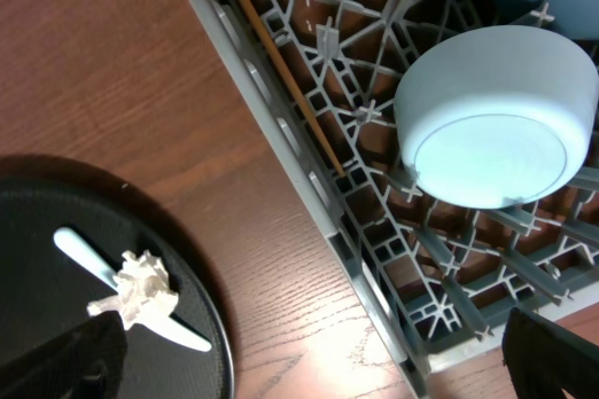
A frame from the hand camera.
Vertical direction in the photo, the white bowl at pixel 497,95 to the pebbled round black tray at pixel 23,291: down.
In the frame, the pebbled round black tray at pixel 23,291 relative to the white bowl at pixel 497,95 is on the left.
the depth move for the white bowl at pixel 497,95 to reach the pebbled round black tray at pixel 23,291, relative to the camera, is farther
